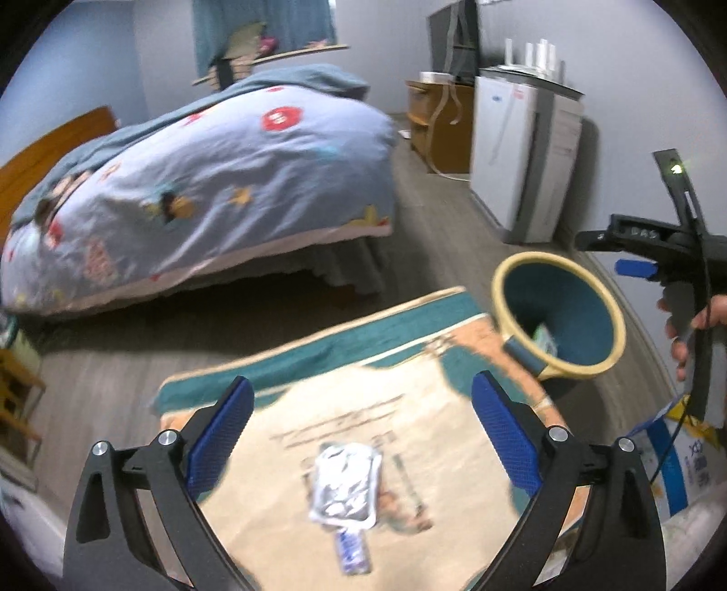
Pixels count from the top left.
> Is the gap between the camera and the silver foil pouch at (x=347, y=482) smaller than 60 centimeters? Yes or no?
Yes.
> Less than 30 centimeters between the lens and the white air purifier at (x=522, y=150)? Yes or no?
No.
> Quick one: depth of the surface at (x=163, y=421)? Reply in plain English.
From the look of it, the surface at (x=163, y=421) is 30.5 centimeters from the camera.
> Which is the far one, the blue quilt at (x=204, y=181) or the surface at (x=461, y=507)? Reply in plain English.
Of the two, the blue quilt at (x=204, y=181) and the surface at (x=461, y=507), the farther is the blue quilt at (x=204, y=181).
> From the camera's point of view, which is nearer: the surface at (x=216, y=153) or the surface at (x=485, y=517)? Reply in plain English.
Comparing how far the surface at (x=216, y=153) and the surface at (x=485, y=517) are from the camera, the nearer is the surface at (x=485, y=517).
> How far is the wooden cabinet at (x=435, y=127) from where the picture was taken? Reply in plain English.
The distance from the camera to the wooden cabinet at (x=435, y=127) comes out to 114.2 centimeters.
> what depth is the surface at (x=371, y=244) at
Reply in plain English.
From the lens, the surface at (x=371, y=244) is about 63.6 centimeters away.
